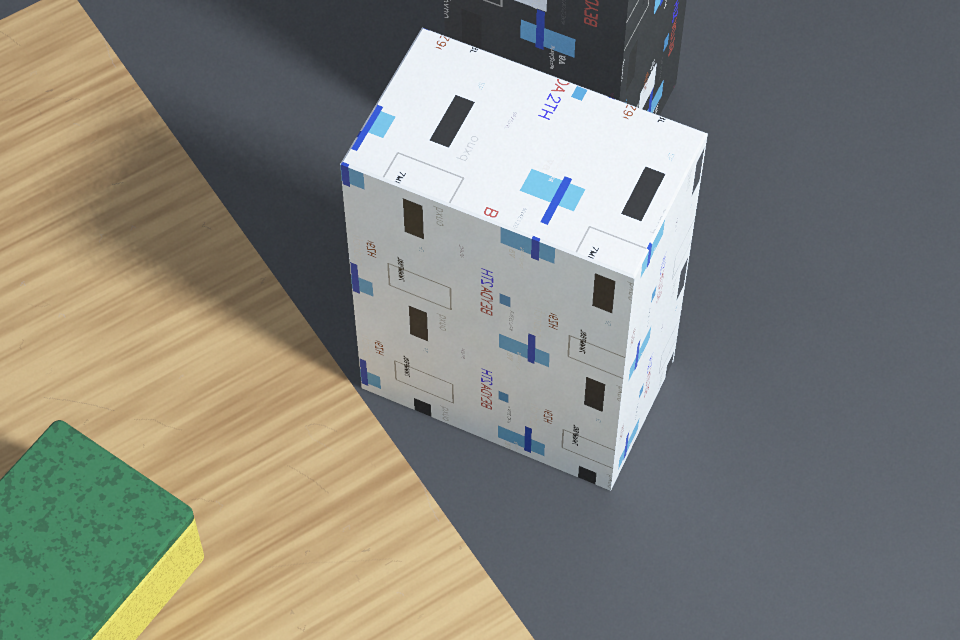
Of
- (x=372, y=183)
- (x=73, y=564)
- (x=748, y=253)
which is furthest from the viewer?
(x=748, y=253)

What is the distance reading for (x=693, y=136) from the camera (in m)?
0.72

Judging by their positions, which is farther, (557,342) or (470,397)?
(470,397)

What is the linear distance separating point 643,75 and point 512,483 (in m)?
0.16

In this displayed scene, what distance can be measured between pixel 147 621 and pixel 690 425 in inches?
8.41

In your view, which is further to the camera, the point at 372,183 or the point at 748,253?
the point at 748,253

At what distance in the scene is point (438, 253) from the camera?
2.416 feet

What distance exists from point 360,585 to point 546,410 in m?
0.09

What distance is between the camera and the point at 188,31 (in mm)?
934

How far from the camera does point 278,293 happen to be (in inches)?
34.18

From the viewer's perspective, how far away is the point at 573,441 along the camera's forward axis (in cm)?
80.5

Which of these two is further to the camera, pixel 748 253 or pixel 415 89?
pixel 748 253

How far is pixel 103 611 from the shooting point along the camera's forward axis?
0.76 metres

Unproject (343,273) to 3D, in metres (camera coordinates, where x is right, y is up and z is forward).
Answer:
(-0.053, 0.018, 0.873)

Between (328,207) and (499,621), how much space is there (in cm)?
19.0

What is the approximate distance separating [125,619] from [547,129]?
0.23 meters

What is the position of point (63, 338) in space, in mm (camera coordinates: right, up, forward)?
(-160, -7, 858)

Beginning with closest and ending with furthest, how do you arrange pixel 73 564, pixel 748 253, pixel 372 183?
pixel 372 183 → pixel 73 564 → pixel 748 253

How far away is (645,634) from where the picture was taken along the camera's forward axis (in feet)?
2.61

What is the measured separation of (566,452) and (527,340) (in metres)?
0.07

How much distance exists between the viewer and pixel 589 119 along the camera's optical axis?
725 millimetres

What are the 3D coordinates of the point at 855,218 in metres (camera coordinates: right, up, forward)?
(0.149, 0.040, 0.886)

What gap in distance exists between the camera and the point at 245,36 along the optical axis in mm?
932
